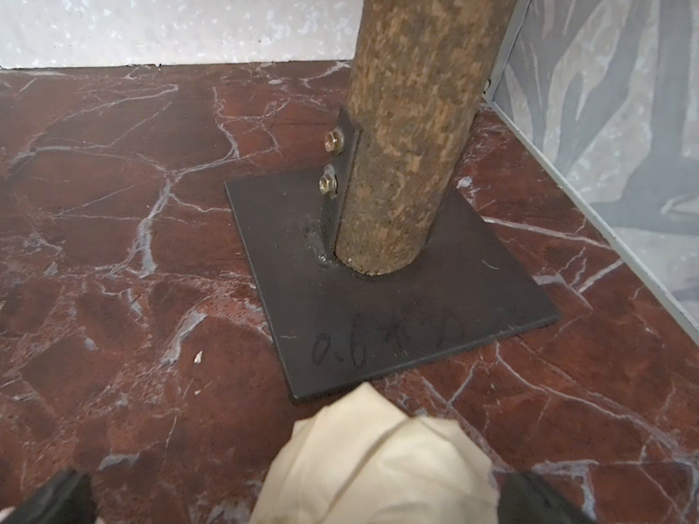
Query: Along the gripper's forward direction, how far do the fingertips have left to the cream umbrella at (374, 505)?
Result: 0.6 cm
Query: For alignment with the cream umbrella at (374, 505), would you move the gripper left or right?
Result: Right
